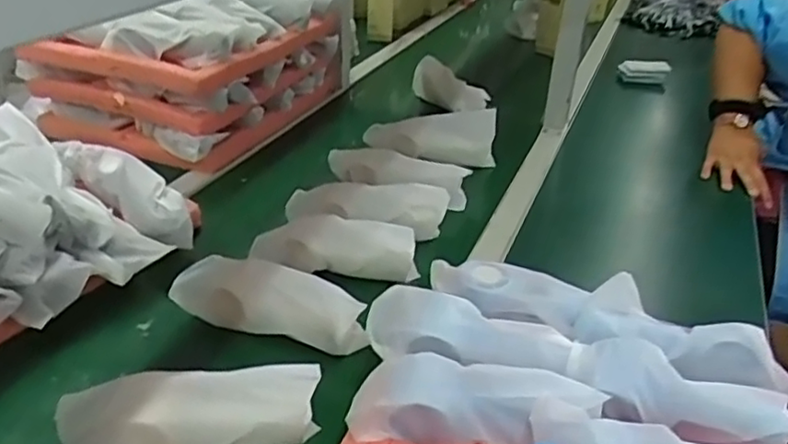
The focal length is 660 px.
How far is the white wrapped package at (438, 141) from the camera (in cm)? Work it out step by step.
Endpoints: (363, 137), (494, 137)
True size ~ 20.6 cm
Size in pixels = 494 - 363 = 131 px
Depth = focal length * true size / size in pixels = 660 * 20.6 / 131 = 103.8 cm
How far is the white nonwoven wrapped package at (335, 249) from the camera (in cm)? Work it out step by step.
Endpoints: (249, 251), (417, 269)
True size ~ 19.7 cm
Size in pixels = sqrt((417 - 249)**2 + (269 - 251)**2) = 169 px
Depth = focal length * true size / size in pixels = 660 * 19.7 / 169 = 76.9 cm
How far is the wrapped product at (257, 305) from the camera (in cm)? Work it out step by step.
Endpoints: (168, 291), (369, 338)
True size ~ 21.1 cm
Size in pixels = sqrt((369 - 168)**2 + (338 - 291)**2) = 206 px
Depth = focal length * true size / size in pixels = 660 * 21.1 / 206 = 67.6 cm
